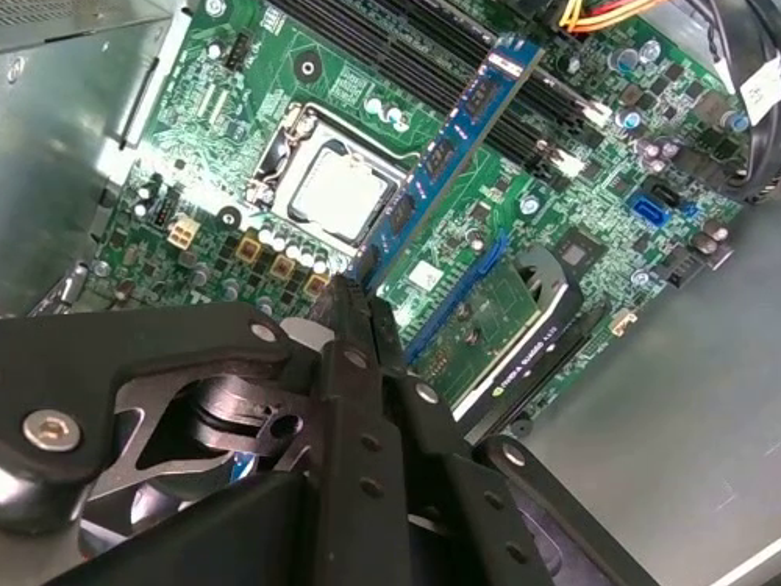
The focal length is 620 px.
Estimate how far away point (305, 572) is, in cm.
7.1
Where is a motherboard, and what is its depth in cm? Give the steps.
Location: (303, 102)
Opposite edges: (159, 98), (696, 274)
Size in pixels = √((696 − 159)² + (274 − 98)²) = 565 px
Physical size ≈ 25.2 cm
Depth = focal length × physical size ÷ size in pixels = 620 × 25.2 ÷ 565 = 27.7 cm
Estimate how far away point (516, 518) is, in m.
0.095
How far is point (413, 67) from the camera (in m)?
0.248
